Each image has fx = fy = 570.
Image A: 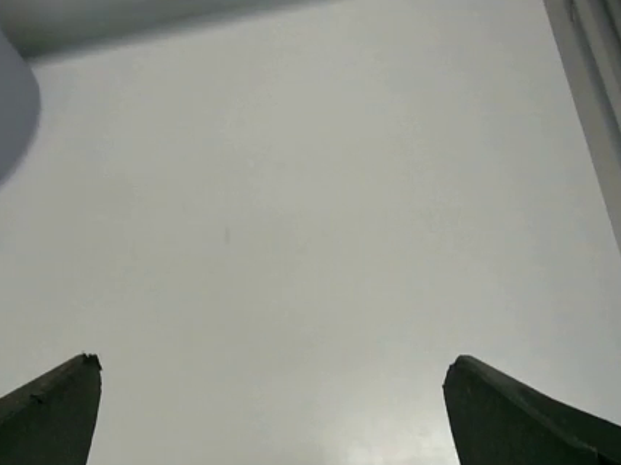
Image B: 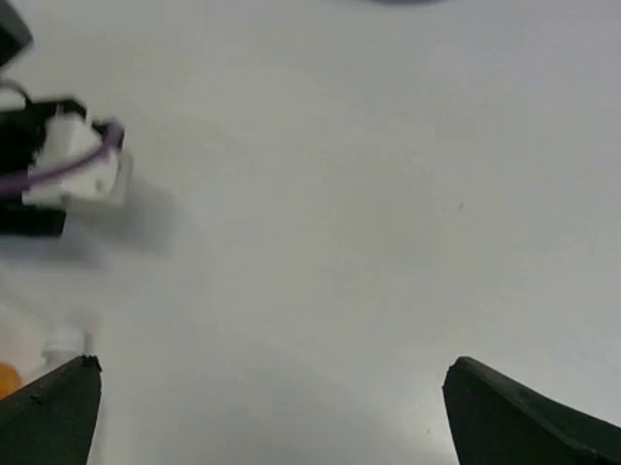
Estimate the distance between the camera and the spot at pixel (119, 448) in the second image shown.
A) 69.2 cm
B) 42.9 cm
B

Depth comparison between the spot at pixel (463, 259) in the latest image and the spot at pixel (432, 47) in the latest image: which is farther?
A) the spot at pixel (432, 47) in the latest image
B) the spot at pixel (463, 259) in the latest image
A

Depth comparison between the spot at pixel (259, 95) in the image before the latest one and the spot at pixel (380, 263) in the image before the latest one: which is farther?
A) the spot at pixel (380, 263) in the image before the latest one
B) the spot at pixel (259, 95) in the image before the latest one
B

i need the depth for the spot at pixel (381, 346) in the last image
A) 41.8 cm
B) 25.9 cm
A

